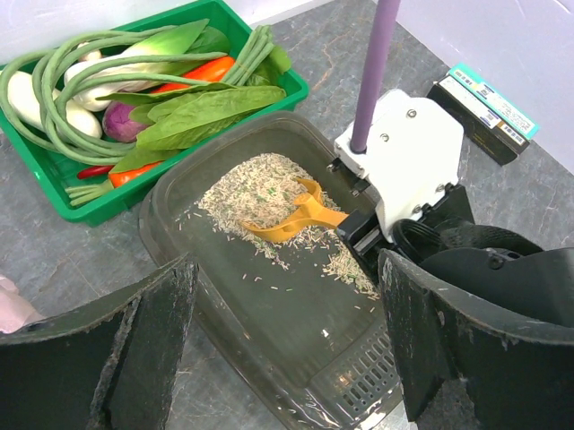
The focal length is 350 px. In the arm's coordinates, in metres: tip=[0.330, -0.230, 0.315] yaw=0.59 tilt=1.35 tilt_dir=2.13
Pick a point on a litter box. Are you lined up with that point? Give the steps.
Litter box: at (308, 345)
Going straight down, the gripper lands at: (257, 339)
Offset right in the picture ≈ 0.067 m
Offset up in the picture ≈ 0.006 m
Picture right, in the arm's axes = (cos(yaw), sin(yaw)) = (cos(0.59), sin(0.59)) = (0.831, 0.556)
Picture up, in the arm's axes = (-sin(yaw), cos(yaw)) = (-0.556, 0.831)
Move = offset right × picture right + offset up × picture up = 0.067 × (0.831, 0.556) + 0.006 × (-0.556, 0.831) = (0.052, 0.042) m
Target = tip + move = (0.330, -0.230) + (0.052, 0.042) = (0.382, -0.188) m
Length of the move = √(0.052² + 0.042²) = 0.067 m
Lined up (within 0.02 m)? 0.067 ≥ 0.02, so no
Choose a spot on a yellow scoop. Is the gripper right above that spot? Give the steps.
Yellow scoop: at (311, 212)
Going straight down, the gripper lands at: (257, 339)
Offset right in the picture ≈ 0.052 m
Offset up in the picture ≈ 0.126 m
Picture right, in the arm's axes = (cos(yaw), sin(yaw)) = (cos(0.59), sin(0.59)) = (0.831, 0.556)
Picture up, in the arm's axes = (-sin(yaw), cos(yaw)) = (-0.556, 0.831)
Move = offset right × picture right + offset up × picture up = 0.052 × (0.831, 0.556) + 0.126 × (-0.556, 0.831) = (-0.027, 0.134) m
Target = tip + move = (0.330, -0.230) + (-0.027, 0.134) = (0.303, -0.096) m
Length of the move = √((-0.027)² + 0.134²) = 0.137 m
Lined up (within 0.02 m)? 0.137 ≥ 0.02, so no
